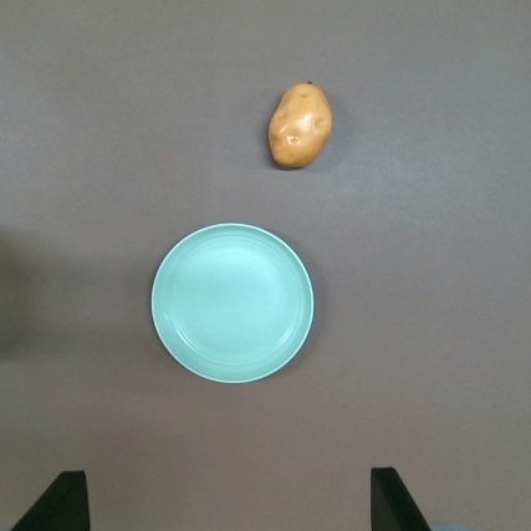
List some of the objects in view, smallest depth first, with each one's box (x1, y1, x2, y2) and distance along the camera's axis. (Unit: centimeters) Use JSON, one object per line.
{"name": "brown potato", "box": [269, 82, 332, 168], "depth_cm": 51.4}
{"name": "turquoise plate", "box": [152, 224, 313, 383], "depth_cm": 59.5}

